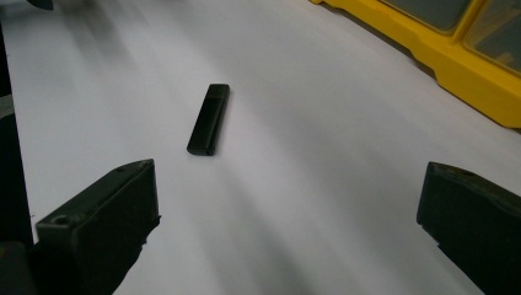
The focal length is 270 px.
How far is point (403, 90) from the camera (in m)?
0.20
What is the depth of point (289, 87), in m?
0.21
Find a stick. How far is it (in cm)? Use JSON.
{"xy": [209, 118], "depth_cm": 18.9}
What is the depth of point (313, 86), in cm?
20.7
